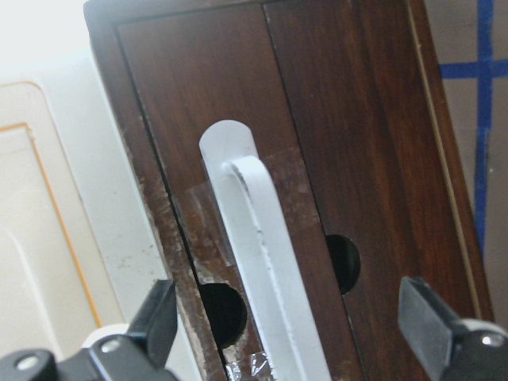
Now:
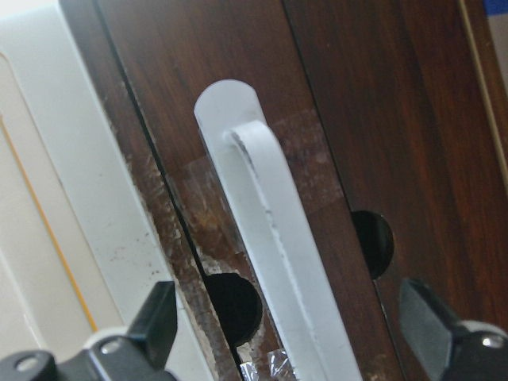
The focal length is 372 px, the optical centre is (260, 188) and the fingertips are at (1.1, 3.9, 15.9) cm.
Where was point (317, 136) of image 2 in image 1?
[299, 170]
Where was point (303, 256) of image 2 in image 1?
[286, 270]
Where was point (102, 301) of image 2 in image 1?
[108, 303]
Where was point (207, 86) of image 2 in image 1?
[211, 124]
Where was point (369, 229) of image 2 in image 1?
[339, 251]
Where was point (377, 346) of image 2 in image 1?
[343, 353]
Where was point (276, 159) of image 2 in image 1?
[268, 188]
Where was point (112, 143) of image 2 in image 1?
[127, 167]
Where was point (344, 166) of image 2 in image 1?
[321, 196]
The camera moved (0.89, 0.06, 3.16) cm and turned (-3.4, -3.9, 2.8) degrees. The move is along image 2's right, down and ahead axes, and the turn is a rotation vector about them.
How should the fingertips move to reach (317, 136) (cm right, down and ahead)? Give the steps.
In image 1: (299, 170)
Lens distortion: small
Without the rotation = (299, 170) rotated by (3.4, 3.9, -2.8) degrees = (324, 145)
Shift in y = 145 - 136 = 9 px, too small to triangulate
Estimated depth ≈ 18.3 cm
Right of the camera = (x - centre x) · depth / focal length = (317 - 260) · 18.3 / 372 = 2.8 cm
Down from the camera = (y - centre y) · depth / focal length = (136 - 188) · 18.3 / 372 = -2.6 cm
Offset = (right, down, depth) - fingertips = (2.8, -2.6, 18.3) - (1.1, 3.9, 15.9) = (1.7, -6.5, 2.4) cm
Would the fingertips close on that exact spot? no
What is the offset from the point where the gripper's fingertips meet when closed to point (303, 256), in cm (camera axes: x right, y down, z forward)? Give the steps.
In image 1: (286, 270)
Lens distortion: small, but the point shifts too little to triangulate reliably
Estimated depth ≈ 14.6 cm
Right of the camera = (x - centre x) · depth / focal length = (303 - 260) · 14.6 / 372 = 1.7 cm
Down from the camera = (y - centre y) · depth / focal length = (256 - 188) · 14.6 / 372 = 2.7 cm
Offset = (right, down, depth) - fingertips = (1.7, 2.7, 14.6) - (1.1, 3.9, 15.9) = (0.6, -1.2, -1.3) cm
Would the fingertips close on that exact spot? maybe
